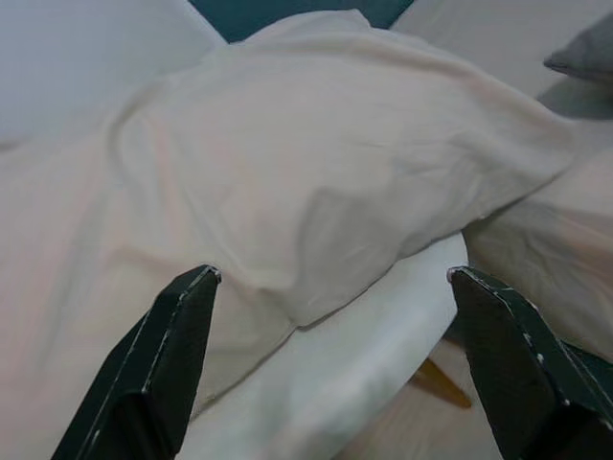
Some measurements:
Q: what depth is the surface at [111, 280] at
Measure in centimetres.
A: 27.1 centimetres
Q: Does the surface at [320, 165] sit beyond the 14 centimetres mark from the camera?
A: yep
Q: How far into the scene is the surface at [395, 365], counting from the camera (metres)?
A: 0.315 metres
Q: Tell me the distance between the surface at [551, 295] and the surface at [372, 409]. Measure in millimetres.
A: 251 millimetres
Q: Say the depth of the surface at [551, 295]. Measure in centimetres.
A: 41.7 centimetres
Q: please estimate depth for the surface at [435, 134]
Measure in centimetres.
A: 33.2 centimetres
